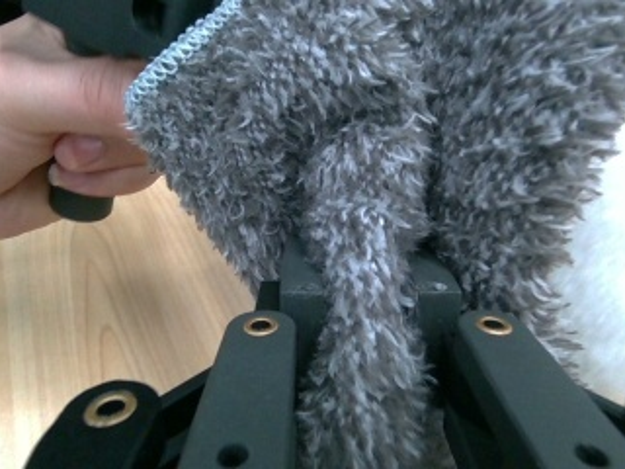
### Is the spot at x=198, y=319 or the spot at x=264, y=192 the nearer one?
spot at x=264, y=192

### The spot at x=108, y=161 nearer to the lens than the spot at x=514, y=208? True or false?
False

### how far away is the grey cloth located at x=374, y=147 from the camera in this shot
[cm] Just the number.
8.3

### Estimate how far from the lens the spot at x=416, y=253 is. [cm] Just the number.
8.8

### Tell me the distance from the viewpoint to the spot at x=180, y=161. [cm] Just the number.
8.9

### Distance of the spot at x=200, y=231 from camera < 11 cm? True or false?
False

